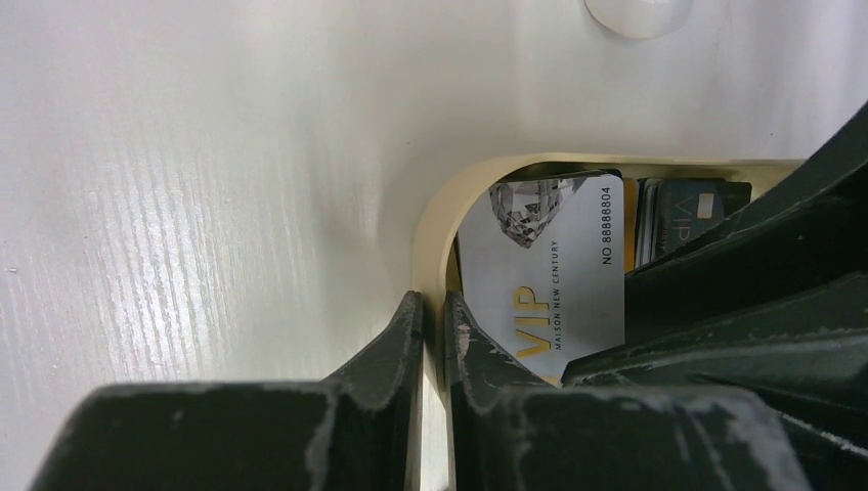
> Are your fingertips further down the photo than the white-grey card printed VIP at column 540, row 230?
yes
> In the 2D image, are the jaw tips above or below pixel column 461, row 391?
above
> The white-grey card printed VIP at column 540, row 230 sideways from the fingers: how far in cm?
right 3 centimetres
